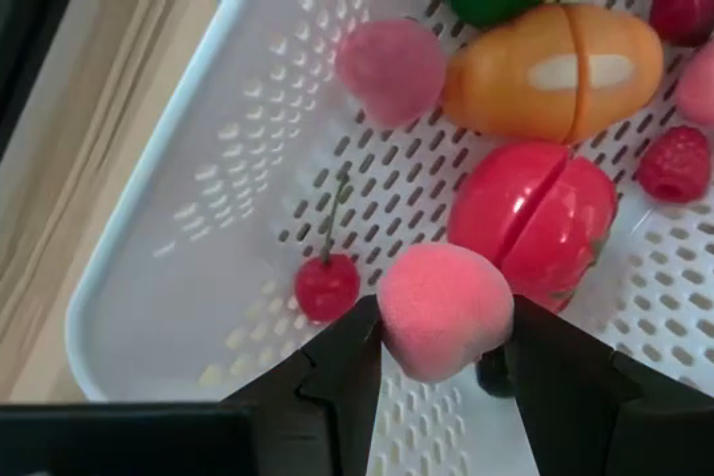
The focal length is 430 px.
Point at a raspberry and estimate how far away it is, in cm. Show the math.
Pixel: (672, 168)
Edges: (673, 128), (673, 202)
Size in pixels = 202 - 128 = 74 px
Real size ≈ 2.7 cm
Depth = focal length * real size / size in pixels = 430 * 2.7 / 74 = 15.7 cm
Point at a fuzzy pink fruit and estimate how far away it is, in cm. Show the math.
Pixel: (446, 309)
Edges: (385, 340), (496, 269)
Size in pixels = sqrt((496 - 385)^2 + (340 - 269)^2) = 132 px
Real size ≈ 2.9 cm
Depth = focal length * real size / size in pixels = 430 * 2.9 / 132 = 9.4 cm
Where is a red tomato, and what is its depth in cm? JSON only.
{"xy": [531, 218], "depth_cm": 11.9}
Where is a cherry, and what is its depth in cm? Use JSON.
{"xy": [326, 287], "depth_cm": 15.9}
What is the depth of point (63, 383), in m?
0.184
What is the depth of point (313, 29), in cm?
10.6
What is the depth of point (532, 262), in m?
0.122
